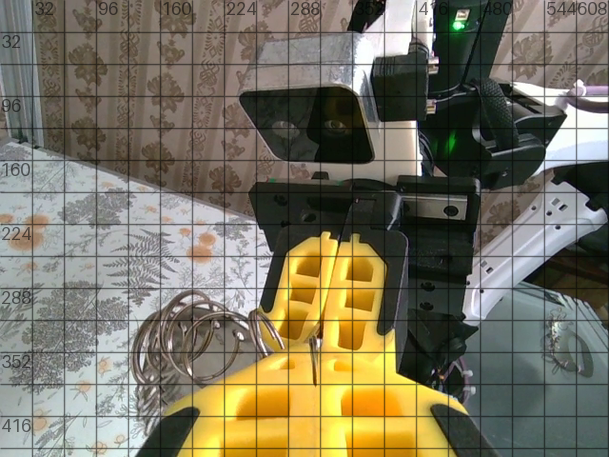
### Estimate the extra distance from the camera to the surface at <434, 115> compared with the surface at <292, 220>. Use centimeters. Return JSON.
{"estimate_cm": 6.5}

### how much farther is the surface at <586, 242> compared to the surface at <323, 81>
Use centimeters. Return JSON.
{"estimate_cm": 107.0}

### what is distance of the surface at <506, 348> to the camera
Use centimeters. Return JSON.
{"estimate_cm": 67.7}

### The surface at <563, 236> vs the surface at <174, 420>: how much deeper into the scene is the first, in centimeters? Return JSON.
{"estimate_cm": 34.8}

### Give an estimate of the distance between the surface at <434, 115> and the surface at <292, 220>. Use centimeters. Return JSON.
{"estimate_cm": 13.1}

